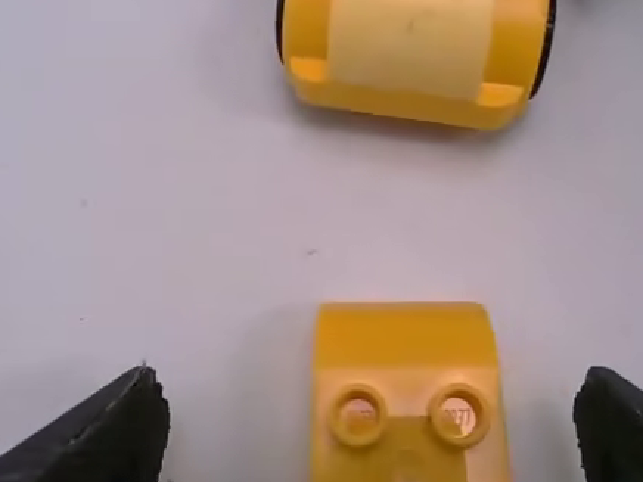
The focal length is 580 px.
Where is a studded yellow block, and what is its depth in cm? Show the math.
Position in the image: (407, 420)
Edges: (313, 421), (503, 421)
Size in the image = 503 − 313 = 190 px
True size ≈ 3.1 cm
Depth = focal length × true size / size in the image = 580 × 3.1 / 190 = 9.5 cm
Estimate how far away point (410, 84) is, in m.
0.121
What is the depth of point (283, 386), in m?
0.116
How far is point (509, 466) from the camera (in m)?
0.090
